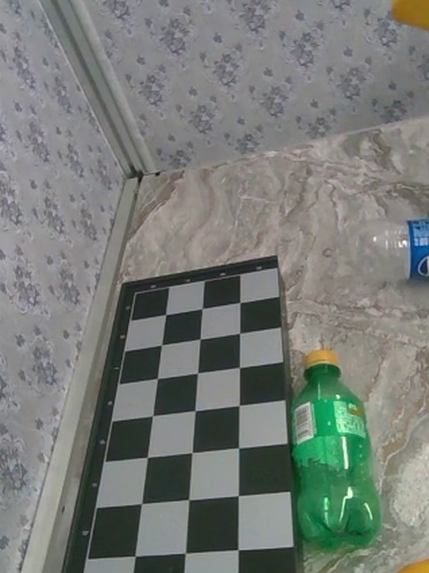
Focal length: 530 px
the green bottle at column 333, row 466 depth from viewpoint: 376 mm
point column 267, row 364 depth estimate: 474 mm
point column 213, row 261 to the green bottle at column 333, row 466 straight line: 330 mm
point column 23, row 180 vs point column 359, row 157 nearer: Point column 23, row 180
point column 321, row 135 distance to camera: 847 mm
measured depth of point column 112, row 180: 830 mm
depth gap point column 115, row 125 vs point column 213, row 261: 175 mm
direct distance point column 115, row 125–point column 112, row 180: 84 mm
